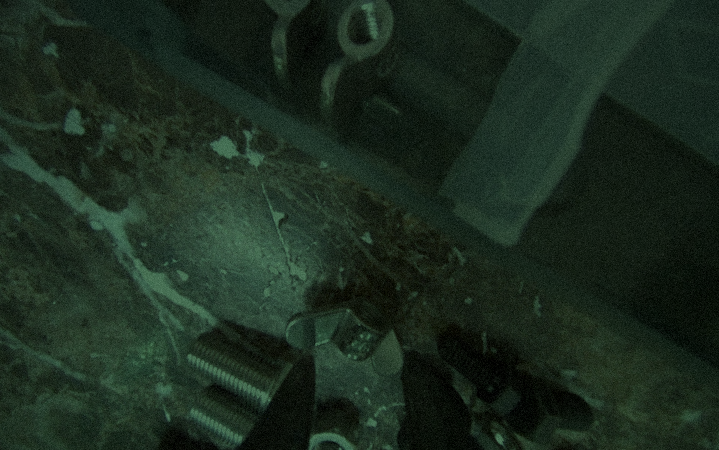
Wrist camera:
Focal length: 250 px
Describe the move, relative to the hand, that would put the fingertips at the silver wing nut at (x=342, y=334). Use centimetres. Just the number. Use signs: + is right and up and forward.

-0.7, +0.7, +0.8

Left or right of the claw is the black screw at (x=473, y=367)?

right

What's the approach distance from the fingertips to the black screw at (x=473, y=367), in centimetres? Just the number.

0.6

